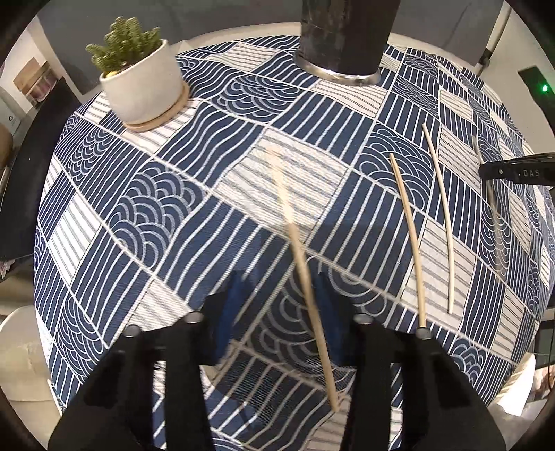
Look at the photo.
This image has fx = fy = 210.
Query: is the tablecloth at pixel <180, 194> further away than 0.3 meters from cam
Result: no
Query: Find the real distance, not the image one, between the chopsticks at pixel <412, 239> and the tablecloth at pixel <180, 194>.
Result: I'd say 0.173 meters.
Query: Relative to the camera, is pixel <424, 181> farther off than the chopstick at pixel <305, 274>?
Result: yes
